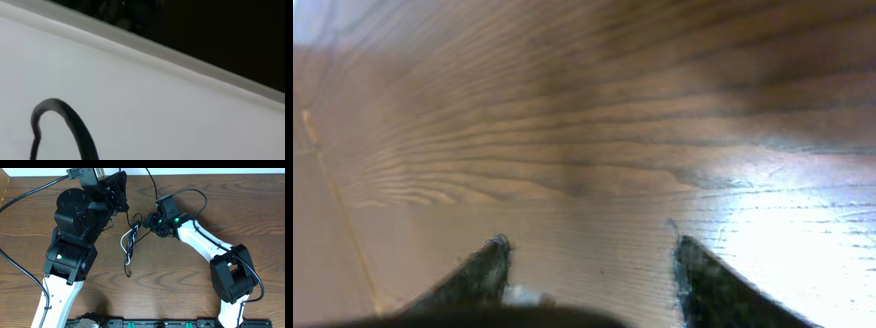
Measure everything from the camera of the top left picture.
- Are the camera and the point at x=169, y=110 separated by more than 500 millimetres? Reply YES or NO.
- YES.
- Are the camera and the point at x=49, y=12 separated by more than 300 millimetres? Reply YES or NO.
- YES.
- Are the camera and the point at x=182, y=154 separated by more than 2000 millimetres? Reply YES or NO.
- NO.
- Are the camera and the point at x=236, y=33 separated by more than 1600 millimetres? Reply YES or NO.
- NO.
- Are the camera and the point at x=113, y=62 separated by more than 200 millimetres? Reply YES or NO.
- YES.
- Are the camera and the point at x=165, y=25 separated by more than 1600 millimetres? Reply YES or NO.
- NO.
